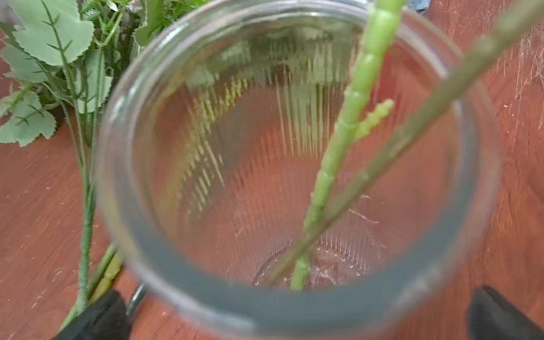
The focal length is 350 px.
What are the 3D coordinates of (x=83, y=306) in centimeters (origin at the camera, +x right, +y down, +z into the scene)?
(-11.8, 7.8, 24.6)

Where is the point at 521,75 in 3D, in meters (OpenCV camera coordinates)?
(0.230, -0.080, 0.292)

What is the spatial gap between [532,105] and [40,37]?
38.3 centimetres

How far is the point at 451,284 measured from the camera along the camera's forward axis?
0.225m

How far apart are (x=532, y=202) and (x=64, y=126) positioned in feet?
1.270

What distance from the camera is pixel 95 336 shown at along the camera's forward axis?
9.1 cm

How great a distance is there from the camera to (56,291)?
25.7cm

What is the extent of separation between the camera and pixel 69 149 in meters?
0.312

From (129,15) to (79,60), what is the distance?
46 mm

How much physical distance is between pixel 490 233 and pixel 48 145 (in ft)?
1.171

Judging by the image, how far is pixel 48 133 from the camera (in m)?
0.319

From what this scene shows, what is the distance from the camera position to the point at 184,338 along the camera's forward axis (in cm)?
23.3

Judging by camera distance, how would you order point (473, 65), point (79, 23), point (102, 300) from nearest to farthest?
point (473, 65), point (102, 300), point (79, 23)

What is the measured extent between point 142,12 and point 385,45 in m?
0.223

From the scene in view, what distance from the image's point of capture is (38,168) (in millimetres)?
307

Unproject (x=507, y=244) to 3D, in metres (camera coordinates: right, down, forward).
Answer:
(0.159, 0.046, 0.231)

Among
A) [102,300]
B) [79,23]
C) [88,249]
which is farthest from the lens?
[88,249]

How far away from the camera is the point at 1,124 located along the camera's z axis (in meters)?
0.334

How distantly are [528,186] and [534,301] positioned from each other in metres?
0.076

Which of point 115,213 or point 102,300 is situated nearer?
point 115,213

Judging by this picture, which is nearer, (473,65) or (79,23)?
(473,65)

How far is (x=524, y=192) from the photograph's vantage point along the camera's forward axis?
0.800ft
